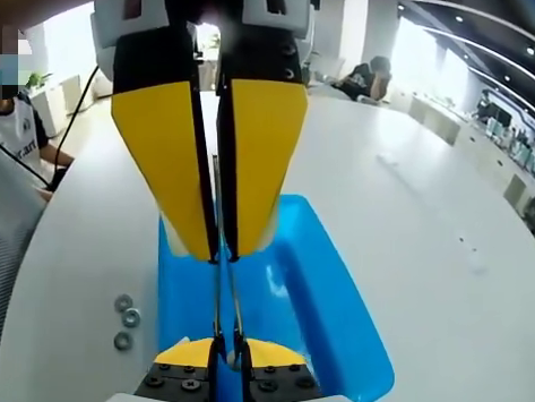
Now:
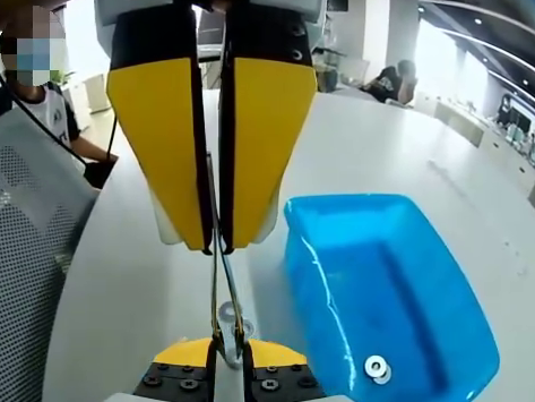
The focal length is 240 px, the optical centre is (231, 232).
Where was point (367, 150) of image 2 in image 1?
[303, 150]
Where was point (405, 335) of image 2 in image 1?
[290, 343]
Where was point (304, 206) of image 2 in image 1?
hidden
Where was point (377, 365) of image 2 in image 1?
hidden
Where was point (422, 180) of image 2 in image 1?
[361, 178]
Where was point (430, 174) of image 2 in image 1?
[374, 172]
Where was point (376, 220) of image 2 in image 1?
hidden
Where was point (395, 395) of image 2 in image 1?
hidden
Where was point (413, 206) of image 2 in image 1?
[308, 211]
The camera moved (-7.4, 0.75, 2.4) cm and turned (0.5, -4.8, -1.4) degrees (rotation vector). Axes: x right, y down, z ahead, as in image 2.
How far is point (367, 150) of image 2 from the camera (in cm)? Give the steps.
In image 1: (303, 150)
Lens distortion: too large to triangulate
Depth by eye: about 34.2 cm
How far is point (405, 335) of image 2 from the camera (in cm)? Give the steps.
In image 1: (290, 343)
Lens distortion: too large to triangulate
Depth by eye: about 13.1 cm
